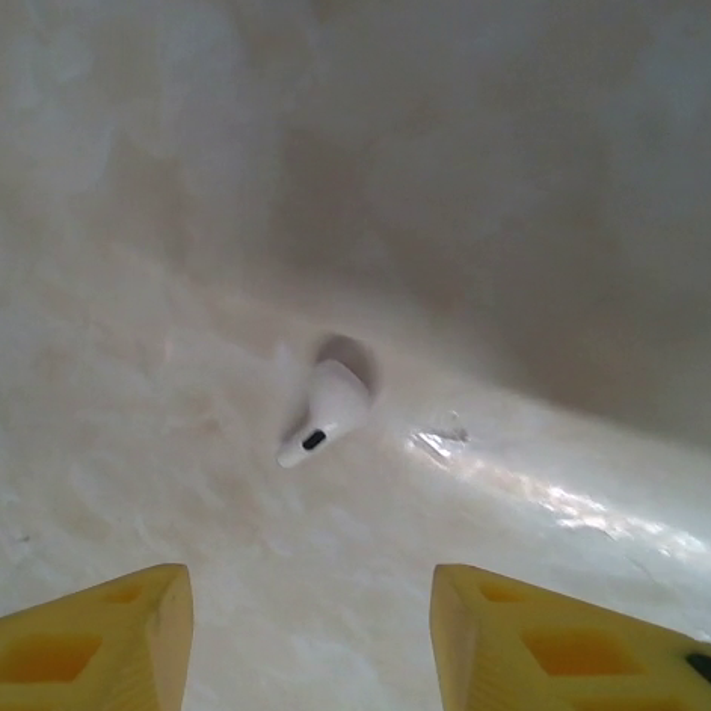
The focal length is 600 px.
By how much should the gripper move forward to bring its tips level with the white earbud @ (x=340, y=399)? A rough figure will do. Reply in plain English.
Moving straight along its axis, the tool tip reaches the level of the white earbud @ (x=340, y=399) after 5 cm.
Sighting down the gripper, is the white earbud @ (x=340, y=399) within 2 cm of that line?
yep
